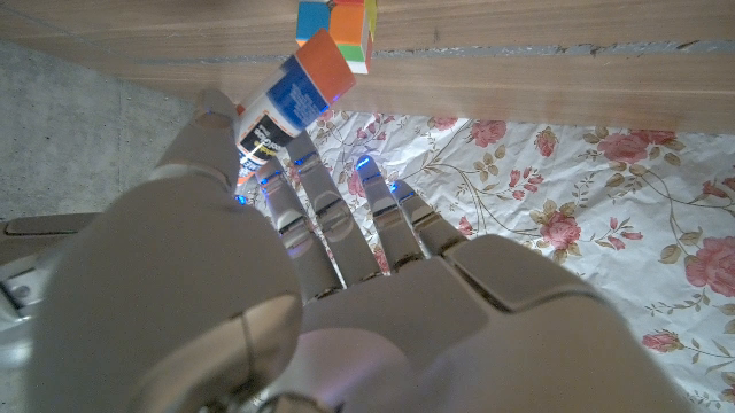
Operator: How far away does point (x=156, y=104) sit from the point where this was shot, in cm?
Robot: 67.9 cm
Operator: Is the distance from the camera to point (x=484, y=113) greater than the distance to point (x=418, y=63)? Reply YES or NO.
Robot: YES
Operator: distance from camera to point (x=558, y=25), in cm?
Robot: 20.6 cm
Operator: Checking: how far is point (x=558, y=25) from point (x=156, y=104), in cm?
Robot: 85.3 cm
